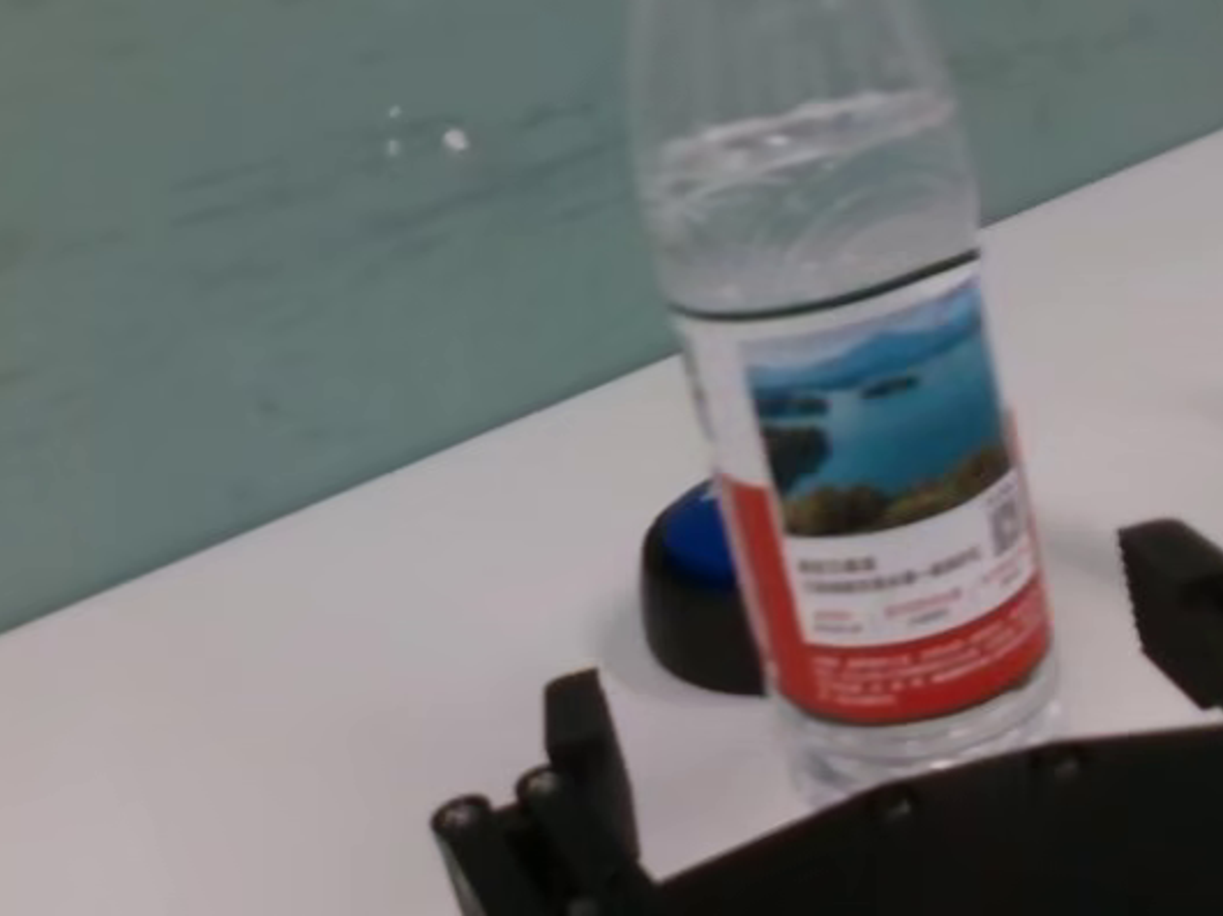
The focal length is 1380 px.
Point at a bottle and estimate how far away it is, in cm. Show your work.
Position in the image: (797, 144)
Opposite edges: (674, 319), (975, 238)
Apparent size = √((975 − 674)² + (319 − 238)²) = 312 px
Actual size ≈ 5.7 cm
Distance from the camera = focal length × actual size ÷ apparent size = 1380 × 5.7 ÷ 312 = 25.2 cm
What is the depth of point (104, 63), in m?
0.51
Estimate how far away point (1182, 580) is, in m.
0.18
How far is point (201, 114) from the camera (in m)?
0.53
